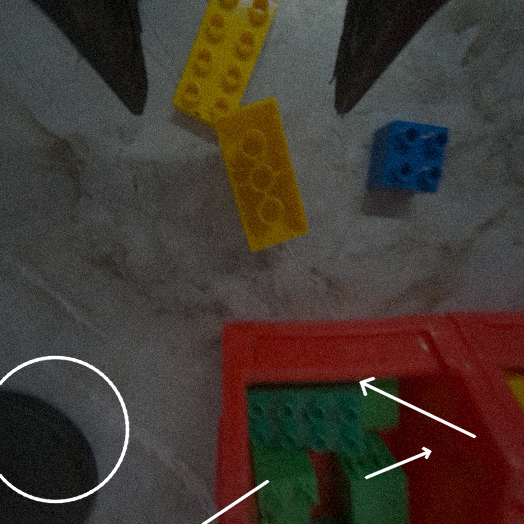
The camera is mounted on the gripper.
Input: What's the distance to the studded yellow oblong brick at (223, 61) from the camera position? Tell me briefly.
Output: Around 148mm.
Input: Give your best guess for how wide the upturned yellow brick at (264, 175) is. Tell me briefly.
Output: Roughly 32mm.
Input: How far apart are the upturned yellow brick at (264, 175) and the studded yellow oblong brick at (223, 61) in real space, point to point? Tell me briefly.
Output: 58mm or so.
